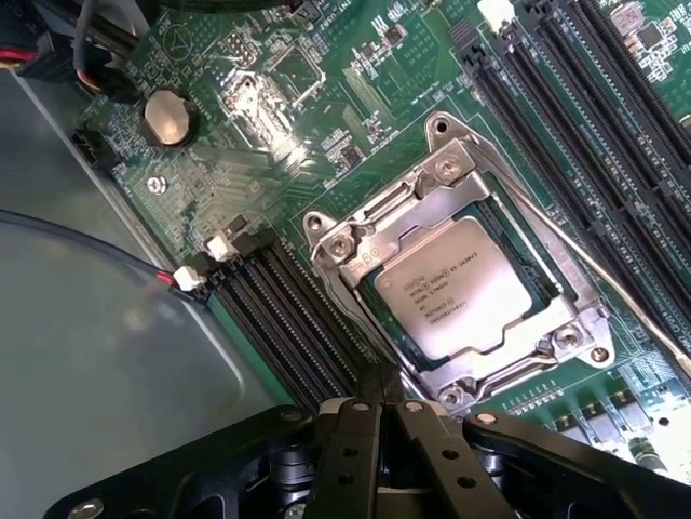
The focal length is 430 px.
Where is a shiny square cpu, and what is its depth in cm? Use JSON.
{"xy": [468, 291], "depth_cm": 14.5}
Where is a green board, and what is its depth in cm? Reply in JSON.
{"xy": [324, 120], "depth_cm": 15.2}
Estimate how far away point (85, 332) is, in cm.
13.6
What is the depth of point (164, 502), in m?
0.073
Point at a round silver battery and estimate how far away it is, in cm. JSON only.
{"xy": [170, 118], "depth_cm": 16.2}
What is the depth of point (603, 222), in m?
0.133
